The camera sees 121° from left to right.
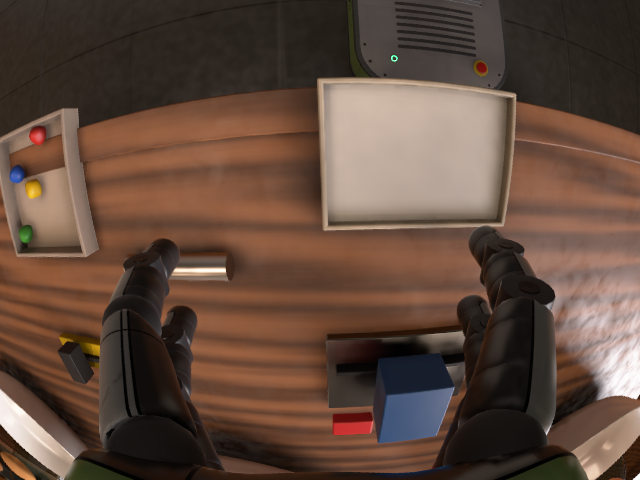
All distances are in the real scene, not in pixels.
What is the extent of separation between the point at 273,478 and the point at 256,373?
0.351 meters

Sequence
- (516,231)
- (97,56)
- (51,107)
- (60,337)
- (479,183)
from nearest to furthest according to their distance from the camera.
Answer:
(479,183)
(516,231)
(60,337)
(97,56)
(51,107)

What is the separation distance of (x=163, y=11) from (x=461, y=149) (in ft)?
3.946

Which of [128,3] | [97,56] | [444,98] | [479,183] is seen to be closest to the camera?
[444,98]

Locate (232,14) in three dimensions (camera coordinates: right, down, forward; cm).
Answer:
(-30.8, -79.3, 82.4)

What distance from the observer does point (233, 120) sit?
9.61 inches

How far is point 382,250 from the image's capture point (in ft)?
0.947

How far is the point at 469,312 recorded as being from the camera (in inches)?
4.97

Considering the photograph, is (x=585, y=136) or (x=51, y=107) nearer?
(x=585, y=136)

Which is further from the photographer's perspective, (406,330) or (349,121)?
(406,330)

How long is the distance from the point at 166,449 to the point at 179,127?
0.272 m

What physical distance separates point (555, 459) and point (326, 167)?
0.247 metres

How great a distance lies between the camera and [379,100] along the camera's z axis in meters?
0.228

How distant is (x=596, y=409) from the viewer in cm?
31.8

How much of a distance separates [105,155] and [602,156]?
1.874ft

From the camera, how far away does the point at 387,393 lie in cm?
25.1

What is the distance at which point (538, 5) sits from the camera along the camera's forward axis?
0.742 metres

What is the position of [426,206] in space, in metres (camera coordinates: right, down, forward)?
(0.098, -0.031, 0.264)

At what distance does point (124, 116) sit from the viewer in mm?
239

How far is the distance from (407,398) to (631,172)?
1.380 feet

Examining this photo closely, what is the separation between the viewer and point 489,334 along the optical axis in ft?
0.205

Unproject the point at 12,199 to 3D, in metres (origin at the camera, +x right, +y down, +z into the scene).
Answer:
(-0.428, -0.056, 0.261)

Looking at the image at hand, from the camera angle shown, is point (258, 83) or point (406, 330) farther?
point (258, 83)
